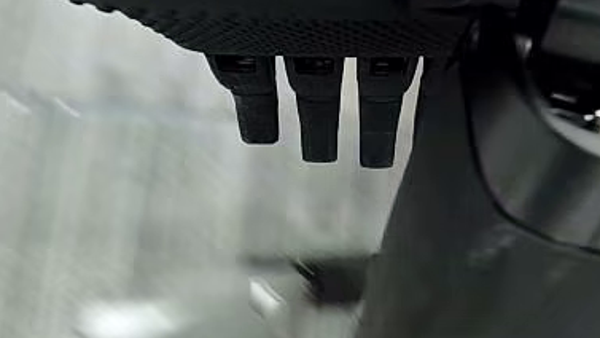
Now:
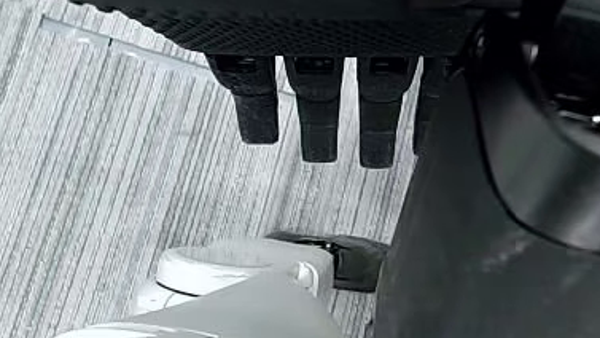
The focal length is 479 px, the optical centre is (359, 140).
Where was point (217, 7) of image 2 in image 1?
on the gripper
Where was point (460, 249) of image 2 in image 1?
on the gripper
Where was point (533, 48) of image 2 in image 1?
on the gripper
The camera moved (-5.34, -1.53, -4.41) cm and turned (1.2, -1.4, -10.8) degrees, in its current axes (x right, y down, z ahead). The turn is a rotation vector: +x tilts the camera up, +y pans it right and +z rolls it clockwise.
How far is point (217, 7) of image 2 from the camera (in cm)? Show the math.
Match in image 1: it moves with the camera, so can't triangulate
Depth by eye ~ 6.2 cm
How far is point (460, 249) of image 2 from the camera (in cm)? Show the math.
Match in image 1: it moves with the camera, so can't triangulate
Depth by eye ~ 6.2 cm
